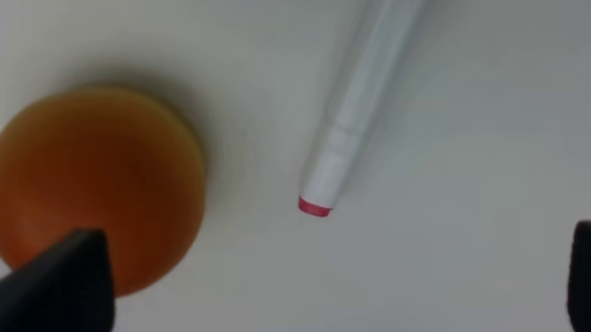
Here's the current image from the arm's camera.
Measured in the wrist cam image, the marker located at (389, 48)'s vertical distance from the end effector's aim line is 1.2 cm up.
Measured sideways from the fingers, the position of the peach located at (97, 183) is 6.8 cm to the left.
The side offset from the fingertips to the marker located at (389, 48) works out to 1.9 cm to the right.
